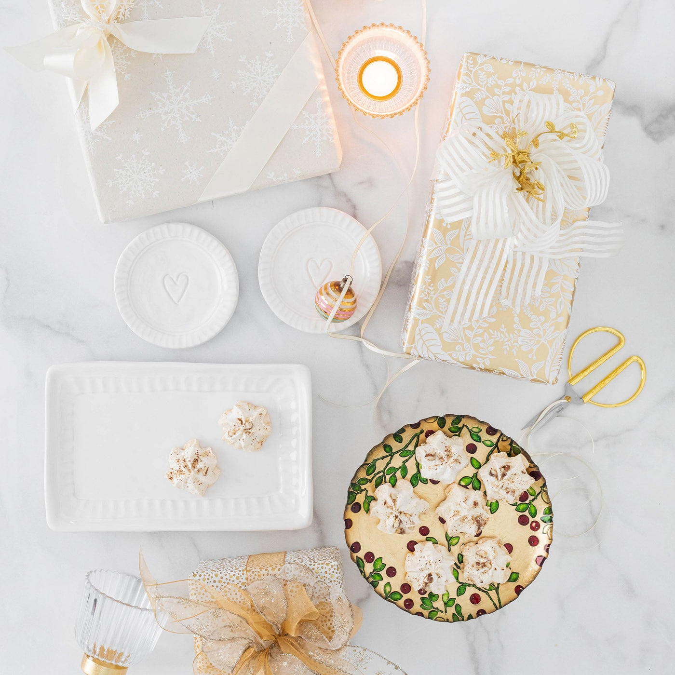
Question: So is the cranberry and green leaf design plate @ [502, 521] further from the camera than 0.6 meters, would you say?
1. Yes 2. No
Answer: 1. Yes

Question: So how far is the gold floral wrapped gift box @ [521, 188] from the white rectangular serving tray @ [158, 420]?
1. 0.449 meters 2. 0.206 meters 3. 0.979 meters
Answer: 1. 0.449 meters

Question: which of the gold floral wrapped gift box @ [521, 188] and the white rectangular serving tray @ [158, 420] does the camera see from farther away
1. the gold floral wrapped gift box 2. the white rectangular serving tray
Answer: 2. the white rectangular serving tray

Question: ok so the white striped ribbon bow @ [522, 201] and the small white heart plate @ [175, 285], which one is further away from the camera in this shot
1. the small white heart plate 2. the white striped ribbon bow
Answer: 1. the small white heart plate

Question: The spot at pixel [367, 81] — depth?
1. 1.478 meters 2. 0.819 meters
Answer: 2. 0.819 meters

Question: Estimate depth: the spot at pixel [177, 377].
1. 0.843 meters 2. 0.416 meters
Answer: 1. 0.843 meters

